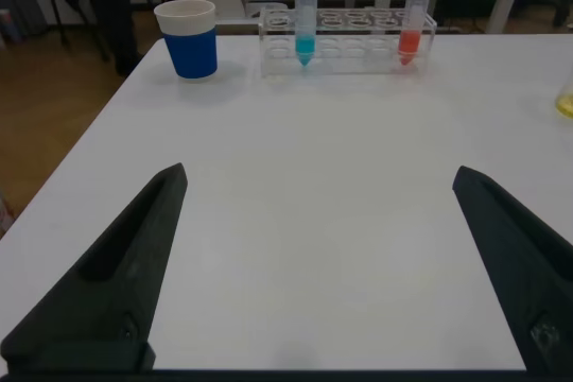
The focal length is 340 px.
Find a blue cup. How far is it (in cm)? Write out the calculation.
Position in the image: (187, 19)
Edge pixels: (165, 40), (214, 38)
Size in pixels = sqrt((214 - 165)**2 + (40 - 38)**2) = 49 px
Real size ~ 6.4 cm
Depth = focal length * real size / size in pixels = 340 * 6.4 / 49 = 44.4 cm
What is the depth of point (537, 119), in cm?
41.7
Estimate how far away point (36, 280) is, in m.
0.258
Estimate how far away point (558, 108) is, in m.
0.425
